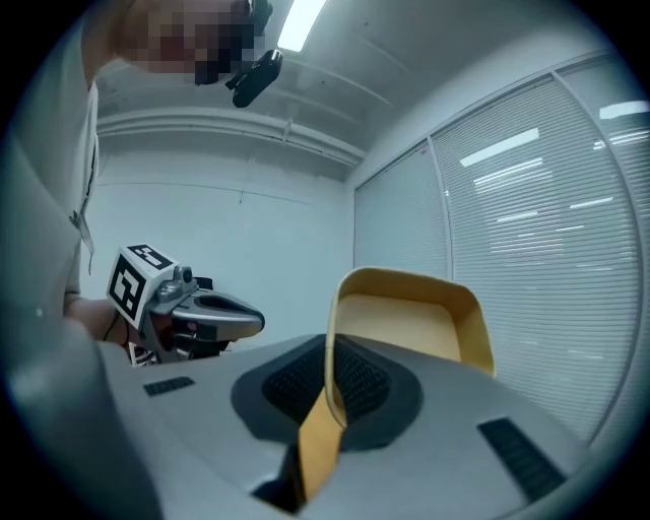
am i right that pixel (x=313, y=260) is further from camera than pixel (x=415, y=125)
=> yes
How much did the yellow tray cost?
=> I can't tell from the photo
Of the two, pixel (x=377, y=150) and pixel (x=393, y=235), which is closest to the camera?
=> pixel (x=393, y=235)
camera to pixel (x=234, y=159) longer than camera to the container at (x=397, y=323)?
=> yes
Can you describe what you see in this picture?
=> A grey gripper holds a yellowish tray with rounded corners in a pale room with window blinds, while a person with a blurred face stands at the left near another device bearing a black-and-white marker.
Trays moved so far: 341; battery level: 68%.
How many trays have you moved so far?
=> I have moved 341 trays so far.
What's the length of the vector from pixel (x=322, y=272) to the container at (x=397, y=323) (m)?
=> approximately 1.68 metres
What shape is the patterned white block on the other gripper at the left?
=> Roughly a cube
